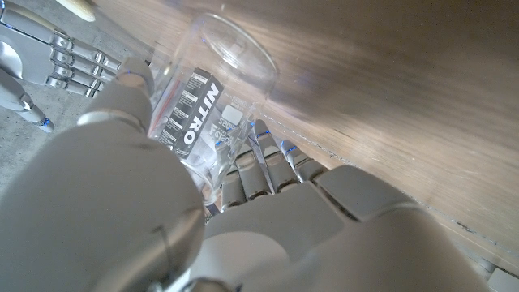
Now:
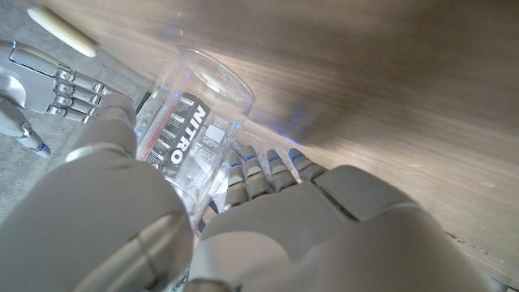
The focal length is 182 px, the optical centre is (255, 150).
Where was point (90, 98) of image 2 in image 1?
[91, 69]
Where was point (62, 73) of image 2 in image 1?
[59, 40]
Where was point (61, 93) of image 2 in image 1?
[59, 63]
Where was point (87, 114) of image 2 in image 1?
[89, 87]
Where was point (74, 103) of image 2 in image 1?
[74, 74]
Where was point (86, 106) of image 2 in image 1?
[87, 78]
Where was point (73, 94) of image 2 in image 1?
[72, 64]
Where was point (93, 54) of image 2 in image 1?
[92, 18]
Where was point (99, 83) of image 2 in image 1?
[100, 53]
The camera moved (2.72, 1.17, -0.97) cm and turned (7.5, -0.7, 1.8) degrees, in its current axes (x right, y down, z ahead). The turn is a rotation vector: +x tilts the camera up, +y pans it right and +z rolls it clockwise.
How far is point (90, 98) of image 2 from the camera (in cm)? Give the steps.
Same point in image 1: (91, 69)
Lens distortion: small, but non-square pixels can throw off triangulation
Estimated depth ~ 34.7 cm
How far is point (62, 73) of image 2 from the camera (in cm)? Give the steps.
Same point in image 1: (59, 40)
Lens distortion: small, but non-square pixels can throw off triangulation
Estimated depth ~ 30.5 cm
